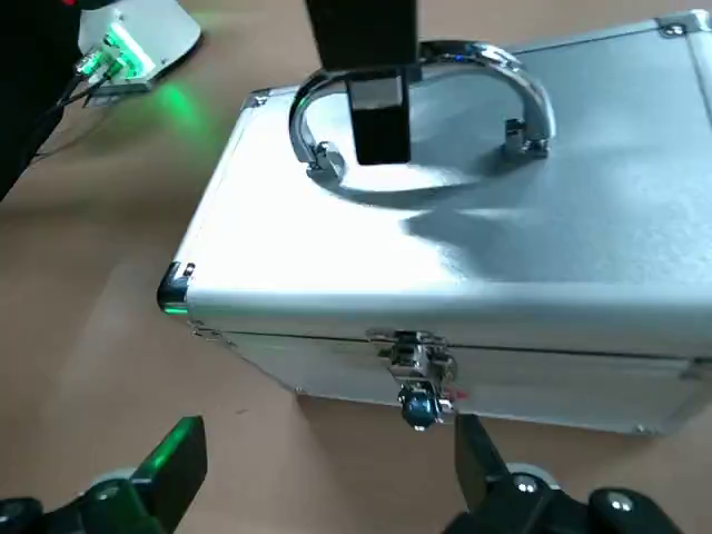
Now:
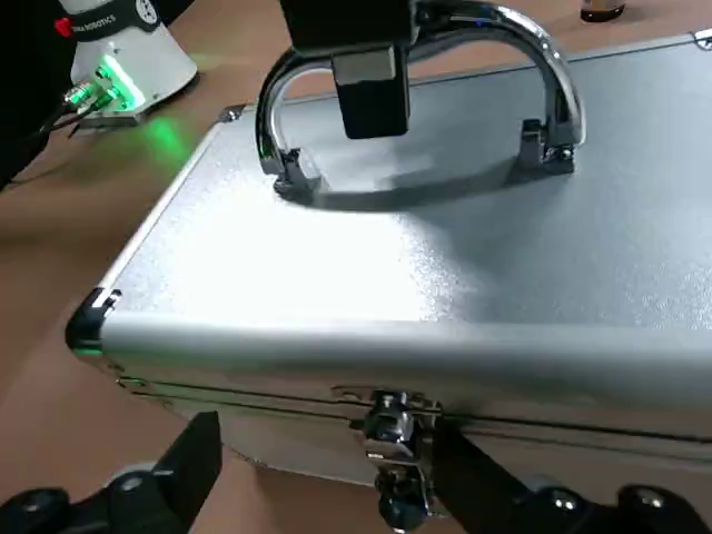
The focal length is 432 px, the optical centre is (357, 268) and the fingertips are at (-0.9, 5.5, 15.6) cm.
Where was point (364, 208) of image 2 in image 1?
[383, 193]
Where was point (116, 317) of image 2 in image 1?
[198, 285]
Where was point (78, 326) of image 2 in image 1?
[166, 292]
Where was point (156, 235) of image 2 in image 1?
[213, 212]
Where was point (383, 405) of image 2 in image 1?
[403, 341]
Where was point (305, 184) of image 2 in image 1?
[332, 170]
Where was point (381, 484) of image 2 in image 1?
[402, 396]
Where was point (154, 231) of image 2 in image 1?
[210, 209]
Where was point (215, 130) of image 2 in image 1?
[245, 115]
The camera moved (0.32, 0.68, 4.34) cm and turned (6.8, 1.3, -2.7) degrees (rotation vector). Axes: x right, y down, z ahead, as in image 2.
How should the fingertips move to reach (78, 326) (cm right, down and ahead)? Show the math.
Same point in image 1: (166, 292)
Lens distortion: small
With the camera's turn undone = (166, 292) rotated by (-6.8, -1.3, 2.7) degrees = (149, 335)
Shift in x = 149 - 78 = 71 px
Pixels from centre = 149 - 357 = -208 px
Depth = (focal length × move right - pixels from centre × move ahead) / shift = (432 × 0.32 - (-208) × 4.34) / 71 = (138.24 - (-902.72)) / 71 = 1040.96 / 71 = 14.7 cm
Right of the camera = (x - centre x) × depth / focal length = (78 - 357) × 14.7 / 432 = -9.5 cm
Down from the camera = (y - centre y) × depth / focal length = (326 - 268) × 14.7 / 432 = 2.0 cm
From the fingertips = (right, down, depth) - fingertips = (-9.5, 2.0, 14.7) - (-0.9, 5.5, 15.6) = (-8.6, -3.5, -0.9) cm
Between the fingers? no
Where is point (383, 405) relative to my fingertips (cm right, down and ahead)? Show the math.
Same point in image 1: (403, 341)
Lens distortion: small
With the camera's turn undone = (403, 341) rotated by (-6.8, -1.3, 2.7) degrees = (389, 397)
Shift in y = 397 - 405 = -8 px, too small to triangulate
Depth ≈ 11.8 cm
Right of the camera = (x - centre x) × depth / focal length = (383 - 357) × 11.8 / 432 = 0.7 cm
Down from the camera = (y - centre y) × depth / focal length = (405 - 268) × 11.8 / 432 = 3.7 cm
From the fingertips = (right, down, depth) - fingertips = (0.7, 3.7, 11.8) - (-0.9, 5.5, 15.6) = (1.6, -1.8, -3.8) cm
Between the fingers? no
